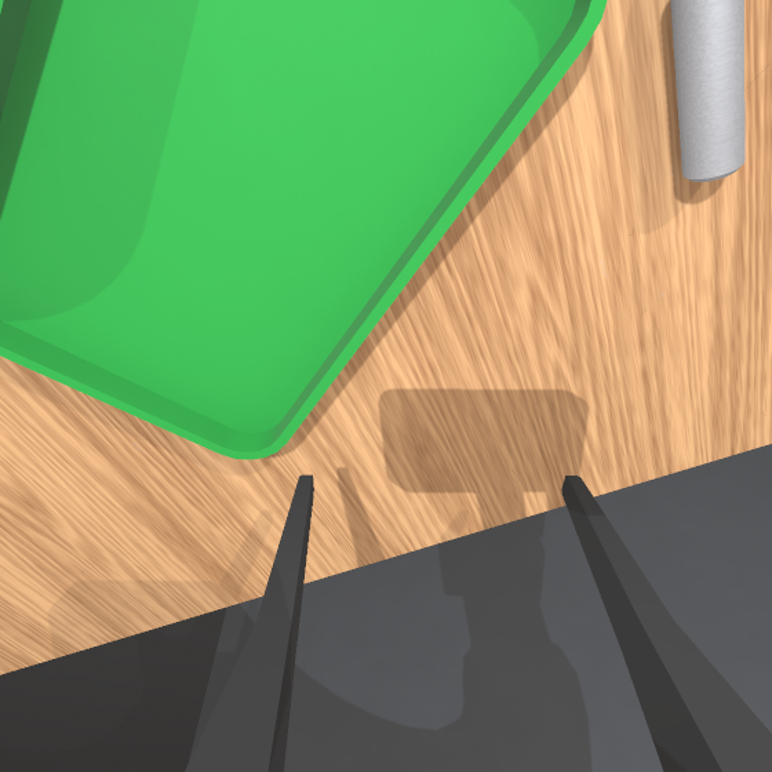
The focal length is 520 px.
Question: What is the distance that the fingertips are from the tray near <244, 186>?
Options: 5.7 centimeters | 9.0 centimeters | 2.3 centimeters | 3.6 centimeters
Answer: 9.0 centimeters

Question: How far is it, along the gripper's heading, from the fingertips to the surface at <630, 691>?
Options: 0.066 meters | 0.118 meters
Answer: 0.118 meters

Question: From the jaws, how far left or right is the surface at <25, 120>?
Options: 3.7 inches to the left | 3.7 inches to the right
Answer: 3.7 inches to the left

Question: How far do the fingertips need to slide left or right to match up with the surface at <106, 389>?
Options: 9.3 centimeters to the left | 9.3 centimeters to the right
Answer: 9.3 centimeters to the left

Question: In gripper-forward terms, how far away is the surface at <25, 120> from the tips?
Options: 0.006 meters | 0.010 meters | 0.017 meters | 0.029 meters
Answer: 0.029 meters

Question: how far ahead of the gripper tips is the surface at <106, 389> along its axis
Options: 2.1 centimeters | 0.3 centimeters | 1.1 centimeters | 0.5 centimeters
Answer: 2.1 centimeters

